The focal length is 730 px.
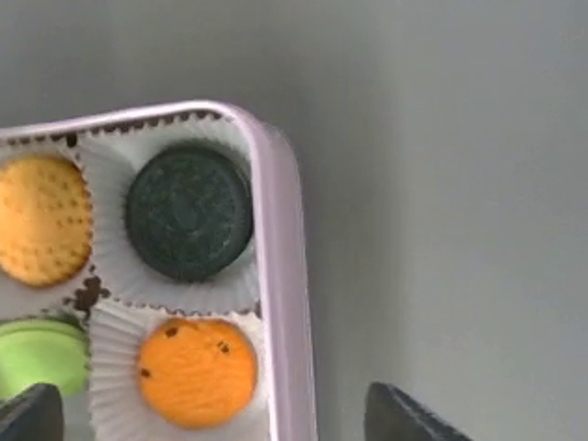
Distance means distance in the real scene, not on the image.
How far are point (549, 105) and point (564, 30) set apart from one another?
0.078ft

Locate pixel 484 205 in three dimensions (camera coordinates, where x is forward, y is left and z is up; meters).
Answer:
(0.252, -0.063, 0.004)

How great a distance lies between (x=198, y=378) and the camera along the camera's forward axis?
250 millimetres

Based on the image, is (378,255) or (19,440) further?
(378,255)

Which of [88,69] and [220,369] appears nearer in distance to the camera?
[220,369]

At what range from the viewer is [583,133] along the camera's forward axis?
0.25 meters

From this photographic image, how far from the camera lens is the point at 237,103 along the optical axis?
26.9 cm

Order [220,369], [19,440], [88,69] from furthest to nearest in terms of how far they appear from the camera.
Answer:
[88,69] > [220,369] > [19,440]

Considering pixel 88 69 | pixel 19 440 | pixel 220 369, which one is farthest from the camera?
pixel 88 69

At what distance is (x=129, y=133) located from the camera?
0.832 ft

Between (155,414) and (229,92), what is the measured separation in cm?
11.9

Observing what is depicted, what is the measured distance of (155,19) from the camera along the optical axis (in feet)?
0.90

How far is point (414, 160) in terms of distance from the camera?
10.10 inches

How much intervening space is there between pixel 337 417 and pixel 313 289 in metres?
0.05

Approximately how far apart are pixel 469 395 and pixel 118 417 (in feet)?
0.40

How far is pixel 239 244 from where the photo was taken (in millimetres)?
246

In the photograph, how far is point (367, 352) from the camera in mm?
259

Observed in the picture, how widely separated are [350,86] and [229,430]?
12.7cm

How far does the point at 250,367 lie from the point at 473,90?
120 mm

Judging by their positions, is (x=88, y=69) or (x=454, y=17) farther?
(x=88, y=69)

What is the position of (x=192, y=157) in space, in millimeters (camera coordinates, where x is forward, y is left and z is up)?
(248, 34, 21)

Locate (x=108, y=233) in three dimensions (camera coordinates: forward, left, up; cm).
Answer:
(24.8, 6.4, -0.5)

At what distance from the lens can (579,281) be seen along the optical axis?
0.25 m
